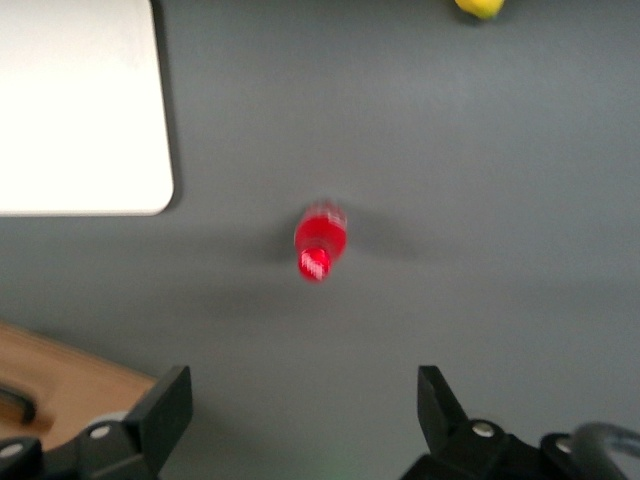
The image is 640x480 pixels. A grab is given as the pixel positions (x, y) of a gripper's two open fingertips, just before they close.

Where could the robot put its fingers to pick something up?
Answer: [[275, 260], [360, 249]]

